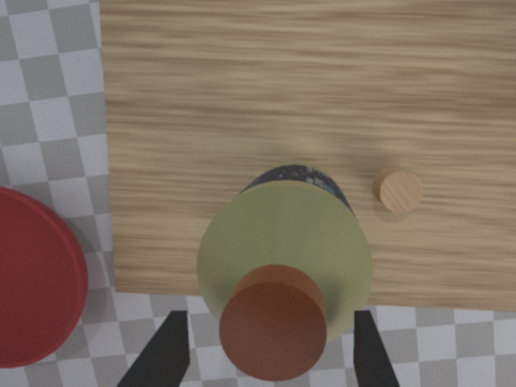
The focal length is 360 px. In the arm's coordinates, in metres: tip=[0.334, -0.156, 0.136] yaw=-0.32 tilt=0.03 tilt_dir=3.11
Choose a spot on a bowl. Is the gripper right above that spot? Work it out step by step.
Bowl: pixel (14, 277)
Where the gripper would land: (280, 286)
Offset right in the image ≈ -0.193 m
Offset up in the image ≈ -0.032 m (measured in the arm's xy plane; from this camera angle, the point appears above the landing spot)
Image right, in the arm's axes = (cos(yaw), sin(yaw)) = (cos(-0.32), sin(-0.32)) = (0.949, -0.315)
Image up, in the arm's axes = (-sin(yaw), cos(yaw)) = (0.315, 0.949)
Move = offset right * image right + offset up * image up = -0.193 * (0.949, -0.315) + (-0.032) * (0.315, 0.949) = (-0.193, 0.030) m
Goal = tip + move = (0.334, -0.156) + (-0.193, 0.030) = (0.141, -0.126) m
Distance to move = sqrt((-0.193)^2 + 0.030^2) = 0.195 m
Lined up (within 0.02 m)? 0.195 >= 0.02, so no
